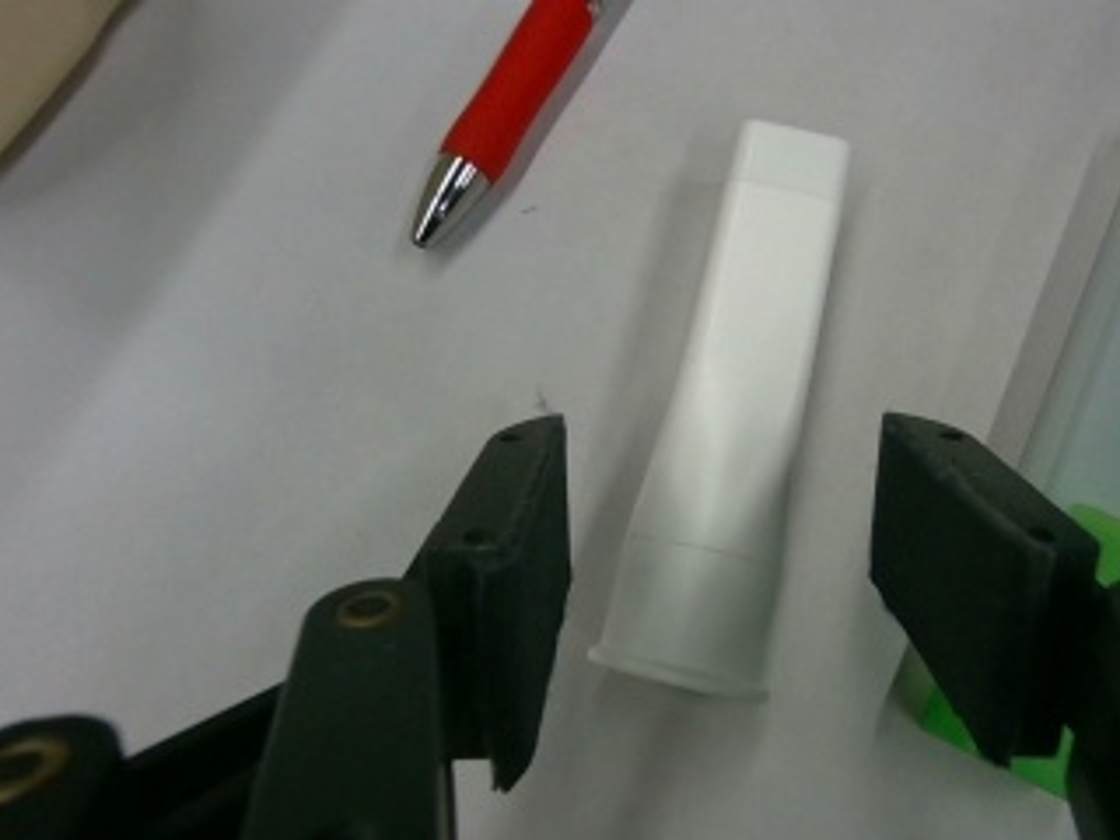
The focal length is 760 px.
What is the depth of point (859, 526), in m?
0.131
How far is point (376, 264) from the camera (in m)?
0.139
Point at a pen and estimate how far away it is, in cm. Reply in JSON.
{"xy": [463, 190], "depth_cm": 13.5}
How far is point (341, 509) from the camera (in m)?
0.129
